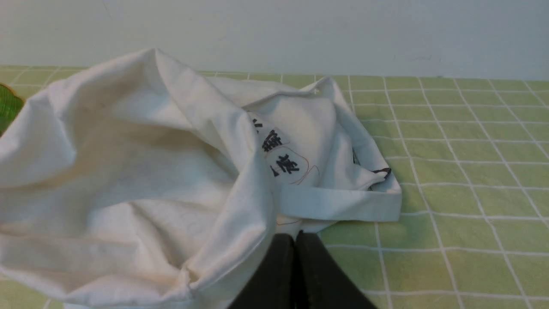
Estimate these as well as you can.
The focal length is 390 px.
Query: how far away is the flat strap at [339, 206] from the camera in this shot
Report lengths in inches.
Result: 12.6 in
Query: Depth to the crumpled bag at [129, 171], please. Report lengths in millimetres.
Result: 327 mm
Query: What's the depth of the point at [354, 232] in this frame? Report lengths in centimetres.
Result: 36.4 cm
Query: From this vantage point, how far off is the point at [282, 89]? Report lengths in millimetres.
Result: 427 mm
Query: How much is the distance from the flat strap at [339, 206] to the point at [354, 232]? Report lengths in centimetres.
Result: 5.7 cm
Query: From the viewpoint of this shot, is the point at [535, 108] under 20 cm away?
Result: nope
